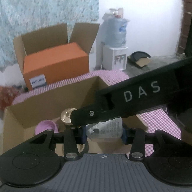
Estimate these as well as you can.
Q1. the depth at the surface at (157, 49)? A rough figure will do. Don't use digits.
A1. One hundred ninety-three centimetres.

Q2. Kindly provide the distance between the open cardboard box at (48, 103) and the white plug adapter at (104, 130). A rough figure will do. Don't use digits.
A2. Twenty-five centimetres.

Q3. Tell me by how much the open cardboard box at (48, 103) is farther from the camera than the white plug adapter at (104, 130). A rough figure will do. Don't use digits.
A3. Twenty centimetres.

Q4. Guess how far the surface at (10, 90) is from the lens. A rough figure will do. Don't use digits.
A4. Eighty-six centimetres.

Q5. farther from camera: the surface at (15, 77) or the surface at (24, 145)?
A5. The surface at (15, 77).

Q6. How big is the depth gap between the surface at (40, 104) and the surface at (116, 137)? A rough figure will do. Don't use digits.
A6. Nineteen centimetres.

